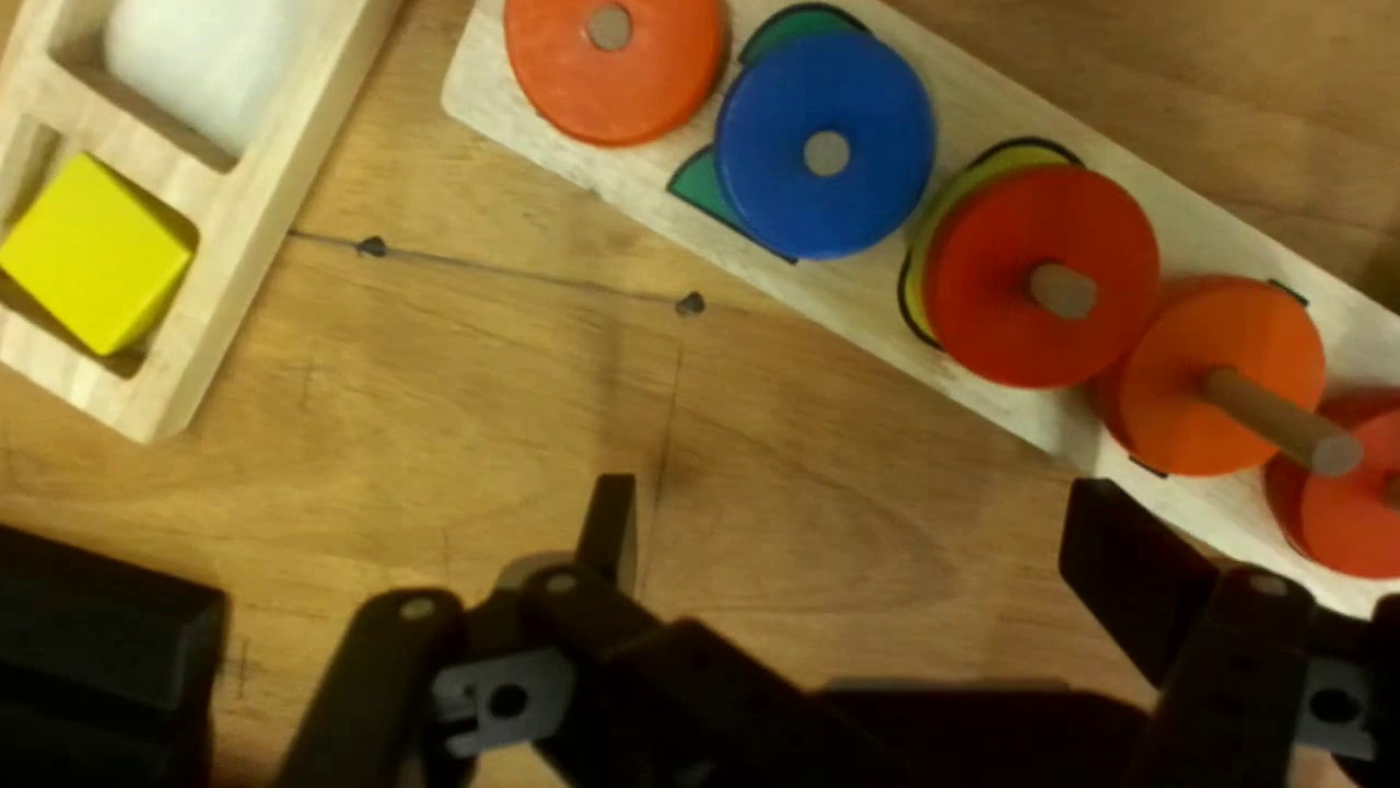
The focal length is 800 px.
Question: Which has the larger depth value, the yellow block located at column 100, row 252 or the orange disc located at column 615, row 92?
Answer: the yellow block

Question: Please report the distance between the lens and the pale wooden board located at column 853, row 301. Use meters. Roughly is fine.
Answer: approx. 0.16m

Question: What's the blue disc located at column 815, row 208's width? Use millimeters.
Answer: approx. 37mm

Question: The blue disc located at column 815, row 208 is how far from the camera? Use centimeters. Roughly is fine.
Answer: approx. 14cm

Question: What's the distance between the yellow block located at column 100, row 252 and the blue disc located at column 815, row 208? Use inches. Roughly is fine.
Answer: approx. 6in

